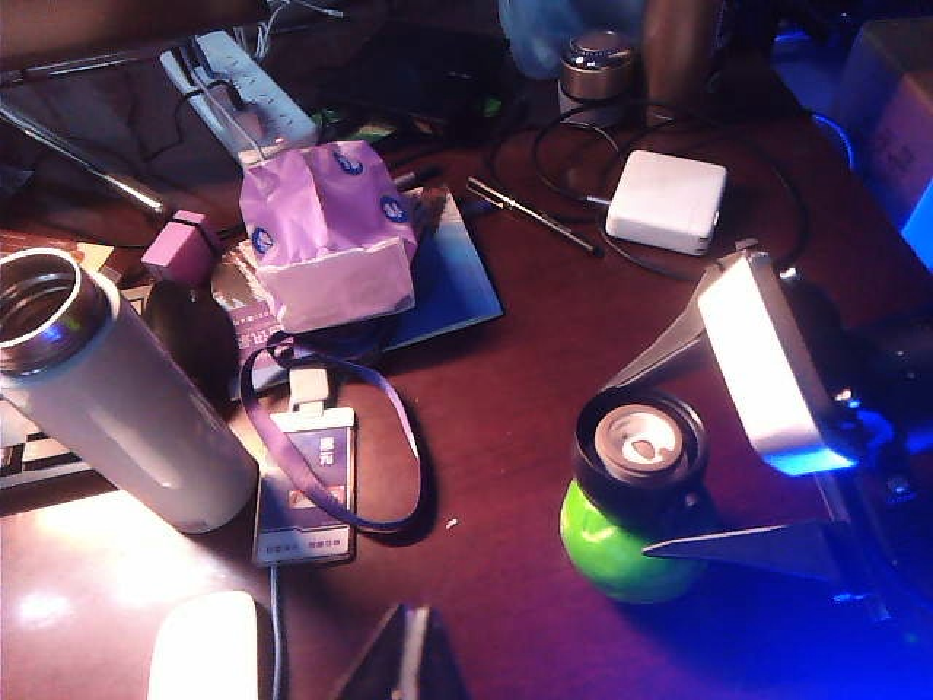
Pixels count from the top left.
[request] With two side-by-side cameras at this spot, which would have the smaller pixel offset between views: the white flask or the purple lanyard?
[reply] The purple lanyard
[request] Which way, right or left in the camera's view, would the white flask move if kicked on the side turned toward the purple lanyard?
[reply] Left
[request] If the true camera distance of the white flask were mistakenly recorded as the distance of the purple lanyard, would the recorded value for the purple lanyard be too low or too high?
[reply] Too low
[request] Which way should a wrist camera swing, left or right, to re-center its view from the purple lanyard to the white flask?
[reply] Left
